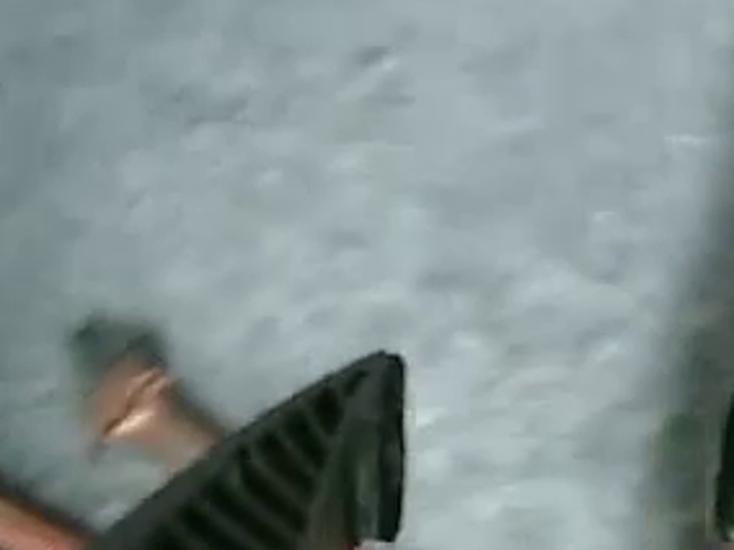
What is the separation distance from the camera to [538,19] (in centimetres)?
21.5

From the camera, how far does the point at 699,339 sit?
0.220m

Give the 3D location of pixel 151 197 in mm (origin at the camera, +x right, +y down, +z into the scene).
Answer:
(-40, -15, 223)

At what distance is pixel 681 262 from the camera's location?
8.59 inches

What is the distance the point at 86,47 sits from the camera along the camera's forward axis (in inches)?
8.70

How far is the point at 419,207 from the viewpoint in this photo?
220 millimetres

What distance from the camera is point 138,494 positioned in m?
0.231

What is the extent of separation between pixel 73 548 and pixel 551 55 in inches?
4.98

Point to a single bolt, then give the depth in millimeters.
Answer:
(161, 414), 219 millimeters

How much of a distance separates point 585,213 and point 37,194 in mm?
103

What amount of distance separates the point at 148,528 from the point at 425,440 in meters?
0.128

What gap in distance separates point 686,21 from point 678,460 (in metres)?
0.084

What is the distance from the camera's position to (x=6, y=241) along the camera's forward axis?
22.6 cm

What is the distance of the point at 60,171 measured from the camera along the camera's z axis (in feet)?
0.735

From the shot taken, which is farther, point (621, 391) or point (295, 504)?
point (621, 391)

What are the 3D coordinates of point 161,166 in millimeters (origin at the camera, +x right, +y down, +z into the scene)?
(-38, -21, 223)

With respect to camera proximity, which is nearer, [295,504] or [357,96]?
[295,504]
